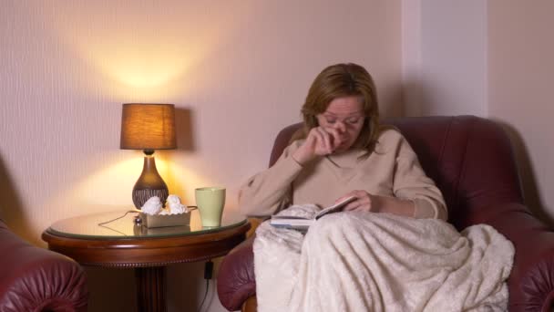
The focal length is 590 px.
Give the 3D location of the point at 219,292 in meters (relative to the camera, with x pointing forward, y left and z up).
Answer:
(1.54, 0.15, -0.36)

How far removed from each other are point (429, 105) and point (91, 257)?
5.15 feet

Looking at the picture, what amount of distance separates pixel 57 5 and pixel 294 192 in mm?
1062

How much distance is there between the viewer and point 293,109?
8.23 ft

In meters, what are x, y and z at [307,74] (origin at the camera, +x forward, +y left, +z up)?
(2.53, -0.13, 0.35)

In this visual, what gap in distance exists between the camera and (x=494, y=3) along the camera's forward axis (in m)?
2.43

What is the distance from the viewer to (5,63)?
199 centimetres

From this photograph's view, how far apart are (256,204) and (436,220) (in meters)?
0.56

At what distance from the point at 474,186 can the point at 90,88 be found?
140 cm

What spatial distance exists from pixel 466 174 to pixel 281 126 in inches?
31.6

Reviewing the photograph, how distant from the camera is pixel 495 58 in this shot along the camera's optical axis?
2441mm

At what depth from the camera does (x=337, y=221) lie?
1361 mm

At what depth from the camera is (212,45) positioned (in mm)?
2328

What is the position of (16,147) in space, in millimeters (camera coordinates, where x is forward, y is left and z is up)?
(2020, 892, 30)

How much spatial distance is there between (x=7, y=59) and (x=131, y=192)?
2.07 ft

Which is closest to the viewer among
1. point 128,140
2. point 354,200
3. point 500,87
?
point 354,200

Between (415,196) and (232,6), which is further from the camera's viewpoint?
(232,6)

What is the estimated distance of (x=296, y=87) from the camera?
251 cm

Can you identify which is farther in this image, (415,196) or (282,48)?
(282,48)

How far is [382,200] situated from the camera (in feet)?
5.48

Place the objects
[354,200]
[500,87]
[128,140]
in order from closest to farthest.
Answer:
1. [354,200]
2. [128,140]
3. [500,87]

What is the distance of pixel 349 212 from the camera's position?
143 cm
